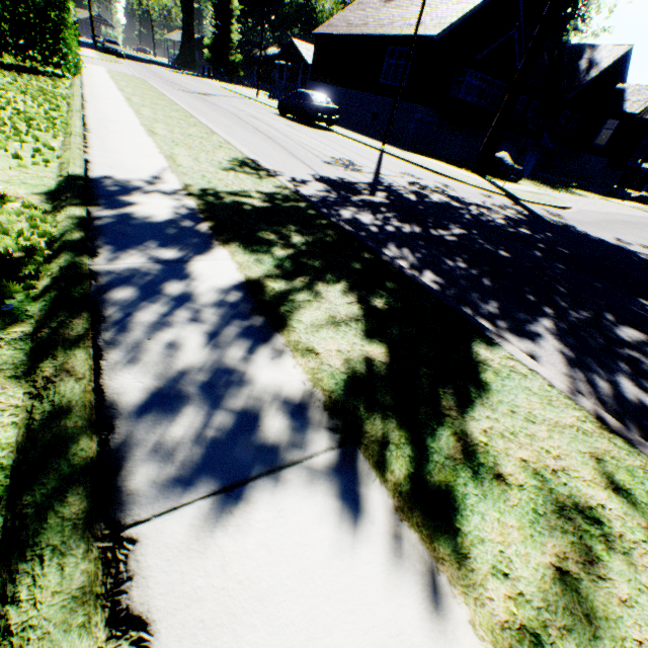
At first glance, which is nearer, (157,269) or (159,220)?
(157,269)

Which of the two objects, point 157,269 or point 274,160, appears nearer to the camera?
point 157,269

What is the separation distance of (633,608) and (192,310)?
293 cm

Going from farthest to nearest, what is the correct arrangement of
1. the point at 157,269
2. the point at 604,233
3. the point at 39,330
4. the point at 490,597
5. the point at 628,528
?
the point at 604,233
the point at 157,269
the point at 39,330
the point at 628,528
the point at 490,597

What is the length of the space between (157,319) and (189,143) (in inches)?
269

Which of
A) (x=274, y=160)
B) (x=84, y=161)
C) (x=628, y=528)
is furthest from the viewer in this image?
(x=274, y=160)

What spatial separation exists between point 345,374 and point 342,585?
120cm

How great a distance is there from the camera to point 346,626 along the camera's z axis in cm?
118

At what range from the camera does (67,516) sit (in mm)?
1259

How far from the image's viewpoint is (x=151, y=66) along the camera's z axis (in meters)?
39.9

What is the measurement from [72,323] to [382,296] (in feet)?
8.42

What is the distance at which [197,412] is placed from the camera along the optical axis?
1770mm

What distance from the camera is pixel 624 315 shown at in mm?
4699

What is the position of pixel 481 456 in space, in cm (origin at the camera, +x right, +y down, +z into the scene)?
(94, 79, 194)

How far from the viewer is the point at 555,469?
1.98 metres

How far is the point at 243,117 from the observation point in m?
15.1

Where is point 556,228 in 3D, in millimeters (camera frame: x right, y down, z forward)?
(6595, -2715, 9195)

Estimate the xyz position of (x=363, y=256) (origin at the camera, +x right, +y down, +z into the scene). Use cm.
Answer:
(51, -85, 411)

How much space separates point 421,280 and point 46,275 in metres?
3.62

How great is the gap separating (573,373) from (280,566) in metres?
3.23

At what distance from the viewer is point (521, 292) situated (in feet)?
15.1

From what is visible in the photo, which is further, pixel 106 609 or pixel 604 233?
pixel 604 233

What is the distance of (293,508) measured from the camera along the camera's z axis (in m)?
1.47
